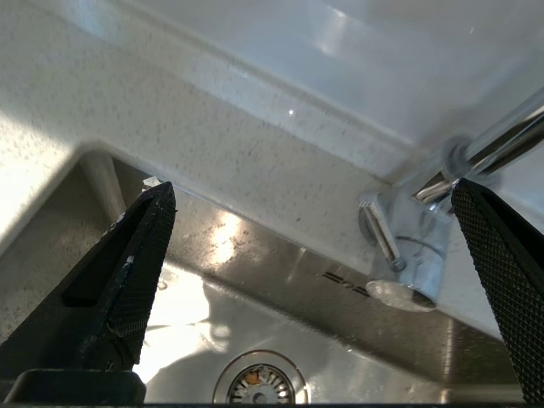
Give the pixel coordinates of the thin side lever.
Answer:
(380, 229)

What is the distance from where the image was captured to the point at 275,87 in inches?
11.33

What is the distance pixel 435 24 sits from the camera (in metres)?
0.208

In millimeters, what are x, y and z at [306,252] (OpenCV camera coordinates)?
(29, 40, 304)

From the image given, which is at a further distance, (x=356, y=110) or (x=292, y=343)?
(x=292, y=343)

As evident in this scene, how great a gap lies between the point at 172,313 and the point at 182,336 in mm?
31

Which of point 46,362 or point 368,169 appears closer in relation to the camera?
point 46,362

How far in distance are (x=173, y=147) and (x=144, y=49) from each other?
0.269 feet

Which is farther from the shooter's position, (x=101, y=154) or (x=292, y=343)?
(x=292, y=343)

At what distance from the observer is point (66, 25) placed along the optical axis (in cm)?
29.7

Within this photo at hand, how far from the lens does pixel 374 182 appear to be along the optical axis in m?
0.332

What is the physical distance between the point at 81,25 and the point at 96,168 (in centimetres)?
11.4

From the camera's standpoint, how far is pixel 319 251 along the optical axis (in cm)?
29.9

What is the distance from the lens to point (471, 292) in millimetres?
316

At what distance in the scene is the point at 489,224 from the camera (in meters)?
0.093

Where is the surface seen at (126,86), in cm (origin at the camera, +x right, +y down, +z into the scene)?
(-11.5, -9.3, 29.8)

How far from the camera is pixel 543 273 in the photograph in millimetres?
76

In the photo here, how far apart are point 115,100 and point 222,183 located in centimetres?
10.5
